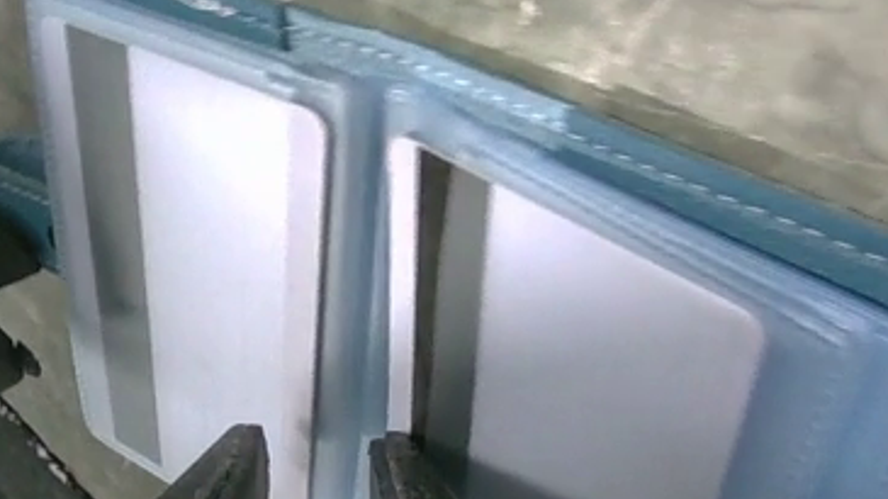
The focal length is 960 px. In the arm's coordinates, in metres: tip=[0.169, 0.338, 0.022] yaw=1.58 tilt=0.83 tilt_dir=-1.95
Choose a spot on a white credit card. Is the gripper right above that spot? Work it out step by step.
White credit card: pixel (572, 378)
Going straight down, the gripper lands at: (340, 434)
Gap right in the picture: about 0.036 m
Gap up in the picture: about 0.029 m
Picture right, in the arm's axes = (cos(yaw), sin(yaw)) = (cos(1.58), sin(1.58)) = (-0.009, 1.000)
Picture up, in the arm's axes = (-sin(yaw), cos(yaw)) = (-1.000, -0.009)
Move = gap right * picture right + gap up * picture up = 0.036 * (-0.009, 1.000) + 0.029 * (-1.000, -0.009) = (-0.029, 0.036) m
New position = tip + move = (0.169, 0.338) + (-0.029, 0.036) = (0.140, 0.374) m
Length of the move = sqrt((-0.029)^2 + 0.036^2) = 0.046 m
Lined up (within 0.02 m)? 0.046 >= 0.02, so no
